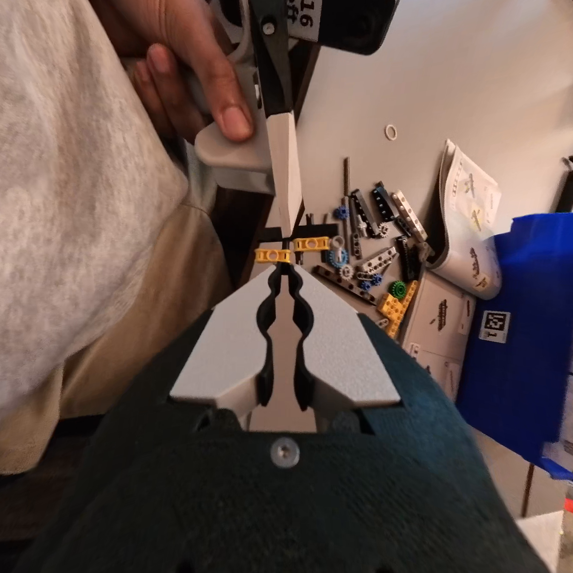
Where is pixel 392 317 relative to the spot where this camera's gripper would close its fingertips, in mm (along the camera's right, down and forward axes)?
(121, 50, 121)

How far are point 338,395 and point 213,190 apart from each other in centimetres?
22.5

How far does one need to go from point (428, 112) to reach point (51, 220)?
391 millimetres

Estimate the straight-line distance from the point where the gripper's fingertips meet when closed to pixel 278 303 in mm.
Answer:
78

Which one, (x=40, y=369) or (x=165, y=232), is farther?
(x=165, y=232)

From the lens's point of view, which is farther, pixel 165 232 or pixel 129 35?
pixel 165 232

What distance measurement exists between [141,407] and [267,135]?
144 mm

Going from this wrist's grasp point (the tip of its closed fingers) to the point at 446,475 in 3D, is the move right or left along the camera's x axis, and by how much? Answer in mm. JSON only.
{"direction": "right", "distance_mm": 33}

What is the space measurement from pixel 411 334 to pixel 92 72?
0.344 metres

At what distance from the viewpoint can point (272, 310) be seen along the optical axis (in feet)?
0.344

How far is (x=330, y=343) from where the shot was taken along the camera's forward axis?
0.081 m

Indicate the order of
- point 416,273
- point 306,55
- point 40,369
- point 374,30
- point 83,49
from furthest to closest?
point 416,273, point 306,55, point 374,30, point 40,369, point 83,49

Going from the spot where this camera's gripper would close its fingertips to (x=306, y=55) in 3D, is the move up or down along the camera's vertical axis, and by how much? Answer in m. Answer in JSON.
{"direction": "up", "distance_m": 0.208}

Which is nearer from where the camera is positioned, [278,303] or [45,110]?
[45,110]

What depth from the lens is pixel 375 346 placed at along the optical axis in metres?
0.080

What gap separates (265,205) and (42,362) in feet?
0.642

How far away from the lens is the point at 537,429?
252 millimetres

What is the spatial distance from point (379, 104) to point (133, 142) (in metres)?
0.258

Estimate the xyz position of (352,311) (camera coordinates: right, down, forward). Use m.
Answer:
(0.026, 0.010, 0.095)

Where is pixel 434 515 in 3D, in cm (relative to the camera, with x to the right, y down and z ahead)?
(2.6, 4.0, 4.2)

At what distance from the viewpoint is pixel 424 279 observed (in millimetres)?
288

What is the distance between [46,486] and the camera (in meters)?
0.403

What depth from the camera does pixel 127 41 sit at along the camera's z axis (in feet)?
0.476

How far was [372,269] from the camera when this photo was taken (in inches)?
10.43

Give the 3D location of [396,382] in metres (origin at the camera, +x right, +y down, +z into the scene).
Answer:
(0.031, 0.027, 0.068)

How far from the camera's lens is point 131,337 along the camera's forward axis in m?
0.213

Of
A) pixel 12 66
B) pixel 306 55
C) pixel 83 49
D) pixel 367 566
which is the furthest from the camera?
pixel 306 55
